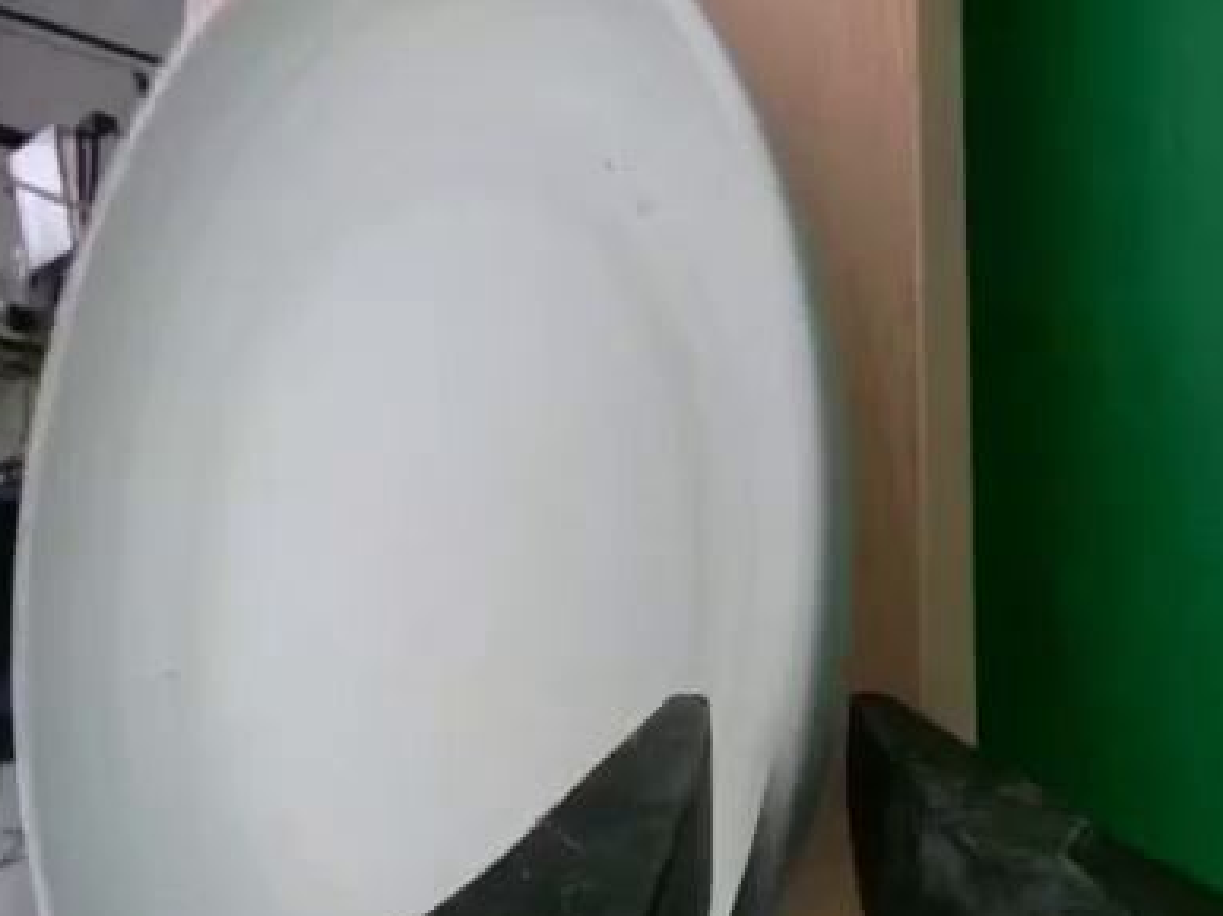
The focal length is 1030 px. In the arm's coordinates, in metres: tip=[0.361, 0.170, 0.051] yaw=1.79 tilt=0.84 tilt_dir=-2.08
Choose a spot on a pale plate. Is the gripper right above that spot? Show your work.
Pale plate: pixel (429, 486)
Spot straight below the gripper: (790, 756)
Offset right in the picture ~ -0.081 m
Offset up in the picture ~ 0.046 m
Picture right, in the arm's axes = (cos(yaw), sin(yaw)) = (cos(1.79), sin(1.79)) = (-0.217, 0.976)
Picture up, in the arm's axes = (-sin(yaw), cos(yaw)) = (-0.976, -0.217)
Move = offset right * picture right + offset up * picture up = -0.081 * (-0.217, 0.976) + 0.046 * (-0.976, -0.217) = (-0.027, -0.089) m
Goal = tip + move = (0.361, 0.170) + (-0.027, -0.089) = (0.334, 0.081) m
Distance to move = sqrt((-0.027)**2 + (-0.089)**2) = 0.093 m
Lined up (within 0.02 m)? 0.093 >= 0.02, so no
